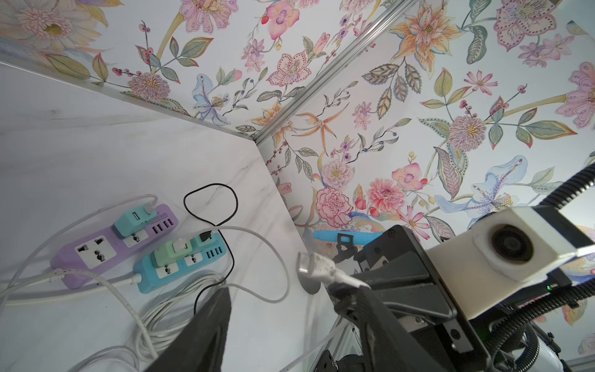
Query: Which side of the fingers is the purple power strip located at [94, 253] on, and how far over in cm?
Result: left by 26.9 centimeters
Query: Is the gap between the fingertips and the teal power strip located at [174, 272] smaller than 70 centimeters?
Result: yes
Query: how far forward must the claw go to be level with the purple power strip located at [94, 253]
I need it in cm.
Result: 14.6 centimeters
